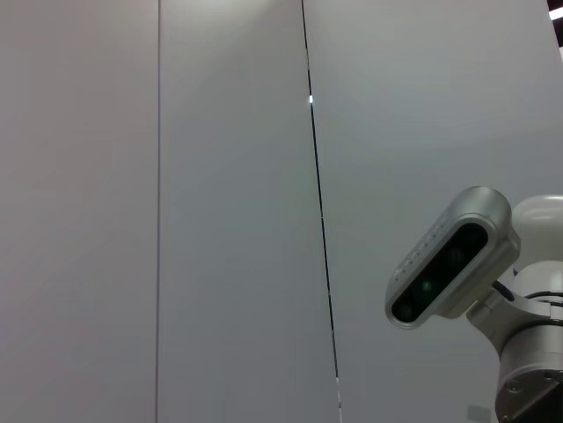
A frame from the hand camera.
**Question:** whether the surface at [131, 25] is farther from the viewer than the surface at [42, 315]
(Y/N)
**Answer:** Y

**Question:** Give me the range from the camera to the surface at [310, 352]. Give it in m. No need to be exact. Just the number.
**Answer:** 0.78

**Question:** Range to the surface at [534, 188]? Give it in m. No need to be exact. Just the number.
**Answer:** 0.77

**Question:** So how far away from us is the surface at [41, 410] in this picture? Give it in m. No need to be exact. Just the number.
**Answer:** 0.40

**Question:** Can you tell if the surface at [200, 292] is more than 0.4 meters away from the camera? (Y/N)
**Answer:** Y

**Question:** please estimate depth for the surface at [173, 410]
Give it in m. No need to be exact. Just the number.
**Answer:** 0.52

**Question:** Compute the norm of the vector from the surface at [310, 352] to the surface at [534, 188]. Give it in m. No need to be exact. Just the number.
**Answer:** 0.40

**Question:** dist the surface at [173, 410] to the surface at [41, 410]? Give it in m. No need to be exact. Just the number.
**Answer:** 0.15

